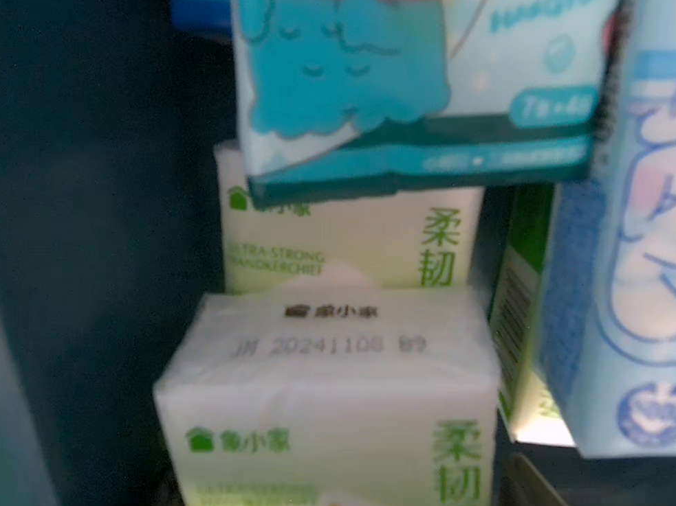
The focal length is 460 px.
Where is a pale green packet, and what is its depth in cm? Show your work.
Location: (324, 395)
Opposite edges: (164, 434), (493, 434)
Apparent span = 493 - 164 = 329 px
Physical span ≈ 5.2 cm
Distance = focal length × physical span / apparent span = 460 × 5.2 / 329 = 7.3 cm
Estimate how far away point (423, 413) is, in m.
0.071
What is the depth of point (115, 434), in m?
0.078
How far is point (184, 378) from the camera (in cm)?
7.3
